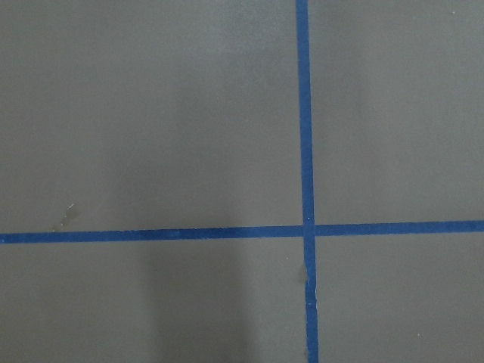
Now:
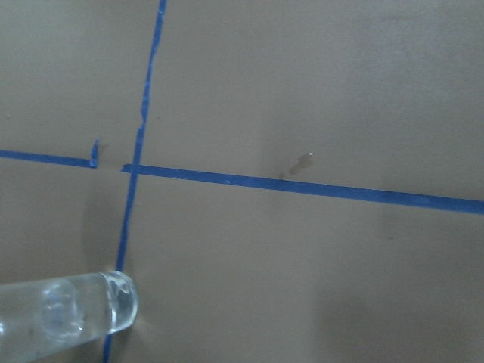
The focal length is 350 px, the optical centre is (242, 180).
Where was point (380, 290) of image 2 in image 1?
[154, 315]
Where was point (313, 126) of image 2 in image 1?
[74, 177]
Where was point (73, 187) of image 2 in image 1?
out of view
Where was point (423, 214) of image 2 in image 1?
[177, 245]
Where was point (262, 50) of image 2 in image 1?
[10, 102]
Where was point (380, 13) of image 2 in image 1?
[116, 64]
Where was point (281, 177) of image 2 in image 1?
[54, 229]
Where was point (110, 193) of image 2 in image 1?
out of view
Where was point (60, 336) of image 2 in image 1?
out of view
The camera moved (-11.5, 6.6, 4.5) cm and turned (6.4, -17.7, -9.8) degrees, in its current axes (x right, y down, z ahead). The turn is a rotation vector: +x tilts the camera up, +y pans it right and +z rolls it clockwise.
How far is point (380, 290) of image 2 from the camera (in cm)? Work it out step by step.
In image 1: (154, 315)
Lens distortion: small
Corrected for the turn = (154, 315) rotated by (-6.4, 17.7, 9.8) degrees = (237, 348)
Parallax in x = 237 - 380 = -143 px
Pixels from centre = 237 - 242 = -5 px
Depth = (focal length * move right - pixels from centre * move ahead) / parallax = (350 * (-11.5) - (-5) * 4.5) / (-143) = (-4025 - (-22.5)) / (-143) = -4002.5 / (-143) = 28.0 cm
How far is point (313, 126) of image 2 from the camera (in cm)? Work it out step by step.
In image 1: (74, 177)
Lens distortion: small
Corrected for the turn = (74, 177) rotated by (-6.4, 17.7, 9.8) degrees = (192, 197)
Parallax in x = 192 - 313 = -121 px
Pixels from centre = 192 - 242 = -50 px
Depth = (focal length * move right - pixels from centre * move ahead) / parallax = (350 * (-11.5) - (-50) * 4.5) / (-121) = (-4025 - (-225)) / (-121) = -3800 / (-121) = 31.4 cm
